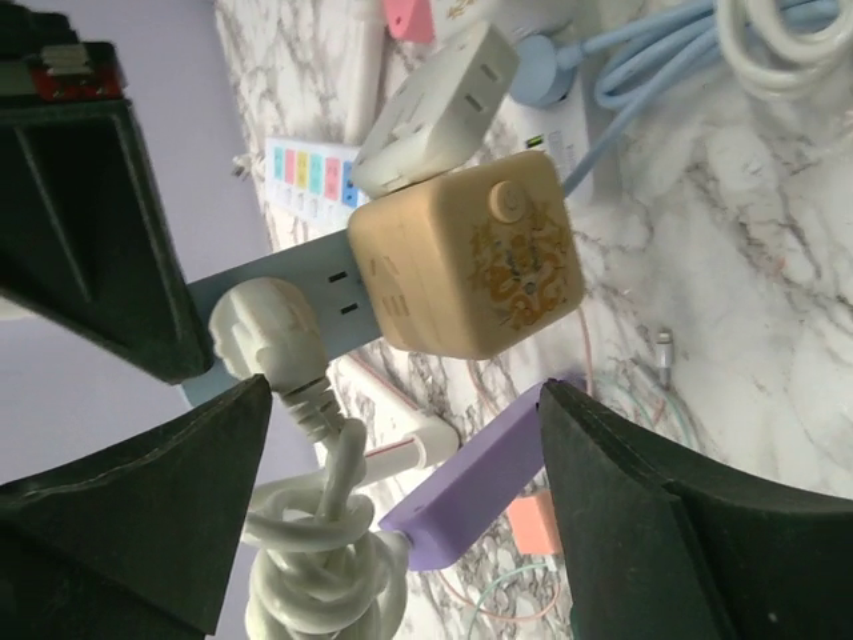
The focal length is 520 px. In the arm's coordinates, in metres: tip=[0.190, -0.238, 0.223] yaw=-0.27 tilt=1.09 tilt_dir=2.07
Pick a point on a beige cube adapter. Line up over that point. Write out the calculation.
Beige cube adapter: at (467, 256)
Going straight down, the gripper lands at: (737, 317)
Error right in the image: about 0.002 m
Error up in the image: about 0.038 m
Image right, in the arm's axes = (cos(yaw), sin(yaw)) = (cos(-0.27), sin(-0.27)) = (0.964, -0.267)
Image up, in the arm's axes = (-sin(yaw), cos(yaw)) = (0.267, 0.964)
Move = error right * image right + error up * image up = 0.002 * (0.964, -0.267) + 0.038 * (0.267, 0.964) = (0.012, 0.036) m
Target = tip + move = (0.190, -0.238) + (0.012, 0.036) = (0.202, -0.202) m
Length of the move = sqrt(0.012^2 + 0.036^2) = 0.038 m
Already lined up (within 0.02 m)? 0.038 >= 0.02, so no
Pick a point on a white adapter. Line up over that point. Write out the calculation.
White adapter: at (433, 123)
Going straight down, the gripper lands at: (737, 317)
Error right in the image: about -0.012 m
Error up in the image: about 0.078 m
Image right, in the arm's axes = (cos(yaw), sin(yaw)) = (cos(-0.27), sin(-0.27)) = (0.964, -0.267)
Image up, in the arm's axes = (-sin(yaw), cos(yaw)) = (0.267, 0.964)
Move = error right * image right + error up * image up = -0.012 * (0.964, -0.267) + 0.078 * (0.267, 0.964) = (0.009, 0.078) m
Target = tip + move = (0.190, -0.238) + (0.009, 0.078) = (0.199, -0.160) m
Length of the move = sqrt(0.009^2 + 0.078^2) = 0.079 m
Already lined up (within 0.02 m)? 0.079 >= 0.02, so no
